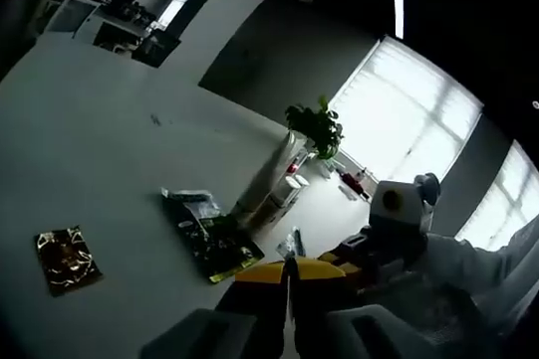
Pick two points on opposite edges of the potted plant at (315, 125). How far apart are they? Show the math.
Physical size ≈ 33.2 cm
Endpoints: (302, 106), (335, 152)
Size in the image = sqrt((335 - 302)^2 + (152 - 106)^2) = 57 px
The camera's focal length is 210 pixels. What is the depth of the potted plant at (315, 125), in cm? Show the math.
Depth = focal length * physical size / size in the image = 210 * 33.2 / 57 = 122.3 cm
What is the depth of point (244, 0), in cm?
232.3
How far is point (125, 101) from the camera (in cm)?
39.2
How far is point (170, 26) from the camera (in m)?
2.262
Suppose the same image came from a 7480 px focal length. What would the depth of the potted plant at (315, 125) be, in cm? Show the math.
Depth = focal length * physical size / size in the image = 7480 * 33.2 / 57 = 4356.8 cm
